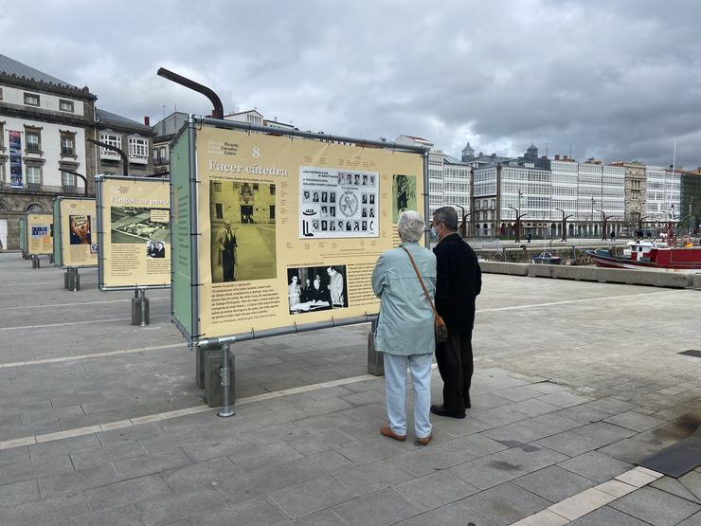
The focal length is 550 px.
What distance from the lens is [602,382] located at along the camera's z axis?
6.37 m

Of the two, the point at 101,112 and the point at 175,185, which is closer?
the point at 175,185

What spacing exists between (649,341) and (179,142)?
25.2ft

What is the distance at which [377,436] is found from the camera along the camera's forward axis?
4625 mm

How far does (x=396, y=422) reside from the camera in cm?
450

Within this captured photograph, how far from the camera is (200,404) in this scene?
555cm

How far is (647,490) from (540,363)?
12.1ft

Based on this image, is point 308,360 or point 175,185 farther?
point 308,360

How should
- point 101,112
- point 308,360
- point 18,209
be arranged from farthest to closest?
1. point 101,112
2. point 18,209
3. point 308,360

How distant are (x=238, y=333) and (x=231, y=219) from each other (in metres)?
1.14

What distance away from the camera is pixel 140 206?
11578mm

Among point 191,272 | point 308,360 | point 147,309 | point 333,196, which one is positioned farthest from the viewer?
point 147,309

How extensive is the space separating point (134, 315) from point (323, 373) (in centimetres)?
513

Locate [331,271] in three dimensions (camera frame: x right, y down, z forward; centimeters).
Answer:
(-22, 10, 628)

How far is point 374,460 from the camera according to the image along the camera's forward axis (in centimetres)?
414

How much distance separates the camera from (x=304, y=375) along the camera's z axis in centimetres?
670

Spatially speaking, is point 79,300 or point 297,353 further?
point 79,300

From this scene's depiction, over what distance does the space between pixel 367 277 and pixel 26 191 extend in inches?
2392

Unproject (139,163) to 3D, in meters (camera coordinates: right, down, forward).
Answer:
(-25.92, -12.23, 67.12)

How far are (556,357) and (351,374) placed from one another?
119 inches

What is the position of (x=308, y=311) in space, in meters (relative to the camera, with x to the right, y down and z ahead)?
(-0.47, 0.54, 6.07)

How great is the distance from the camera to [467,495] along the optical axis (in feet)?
11.8

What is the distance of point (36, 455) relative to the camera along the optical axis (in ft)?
13.9
